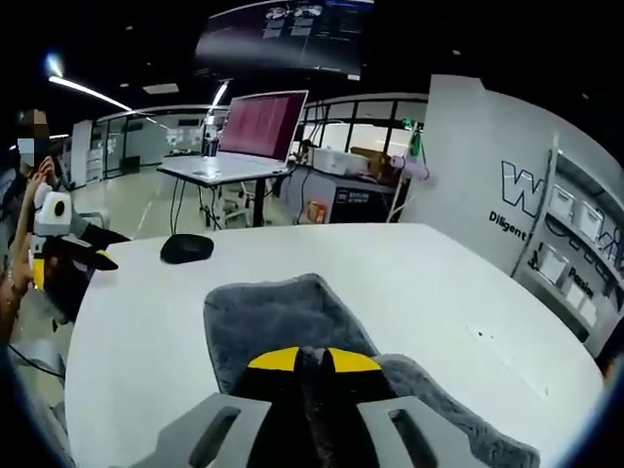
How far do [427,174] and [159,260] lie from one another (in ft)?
8.283

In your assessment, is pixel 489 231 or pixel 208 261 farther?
pixel 489 231

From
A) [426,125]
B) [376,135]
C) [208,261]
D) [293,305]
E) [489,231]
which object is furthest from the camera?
[376,135]

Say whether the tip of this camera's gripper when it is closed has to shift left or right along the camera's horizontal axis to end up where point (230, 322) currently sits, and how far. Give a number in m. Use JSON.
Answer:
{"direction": "left", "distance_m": 0.104}

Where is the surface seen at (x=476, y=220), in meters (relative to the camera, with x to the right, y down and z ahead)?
(1.843, -0.325, 1.781)

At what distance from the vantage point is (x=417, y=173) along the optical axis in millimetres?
1967

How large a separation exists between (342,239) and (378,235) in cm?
15.0

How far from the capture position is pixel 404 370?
0.169 meters

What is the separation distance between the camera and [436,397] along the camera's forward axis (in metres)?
0.138

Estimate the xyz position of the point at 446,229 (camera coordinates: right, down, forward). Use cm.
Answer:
(160.6, -24.1, 212.0)

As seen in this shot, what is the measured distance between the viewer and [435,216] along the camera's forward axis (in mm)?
2209

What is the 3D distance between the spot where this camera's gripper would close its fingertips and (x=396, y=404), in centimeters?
7.7

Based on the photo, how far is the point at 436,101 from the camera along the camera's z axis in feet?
5.990

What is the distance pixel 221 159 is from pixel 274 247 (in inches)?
17.10

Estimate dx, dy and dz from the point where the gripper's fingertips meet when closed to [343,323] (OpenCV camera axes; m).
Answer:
(0.025, 0.035, 0.111)

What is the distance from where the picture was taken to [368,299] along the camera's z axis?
0.320 m

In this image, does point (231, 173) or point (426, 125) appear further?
point (426, 125)

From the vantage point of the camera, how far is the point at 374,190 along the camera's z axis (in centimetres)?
226.4

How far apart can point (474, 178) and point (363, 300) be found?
2.426m

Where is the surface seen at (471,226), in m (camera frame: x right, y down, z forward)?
(1.808, -0.261, 1.843)

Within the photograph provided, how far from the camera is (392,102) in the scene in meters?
2.816

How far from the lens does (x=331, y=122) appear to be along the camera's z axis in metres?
4.149

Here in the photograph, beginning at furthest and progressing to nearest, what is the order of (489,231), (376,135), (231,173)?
(376,135) > (489,231) > (231,173)

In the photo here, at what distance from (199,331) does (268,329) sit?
8.7 centimetres

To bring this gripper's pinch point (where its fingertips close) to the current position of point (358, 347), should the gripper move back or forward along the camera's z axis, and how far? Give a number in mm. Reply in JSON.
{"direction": "forward", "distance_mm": 82}

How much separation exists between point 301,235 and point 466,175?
7.806ft

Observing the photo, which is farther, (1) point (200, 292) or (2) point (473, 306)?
(2) point (473, 306)
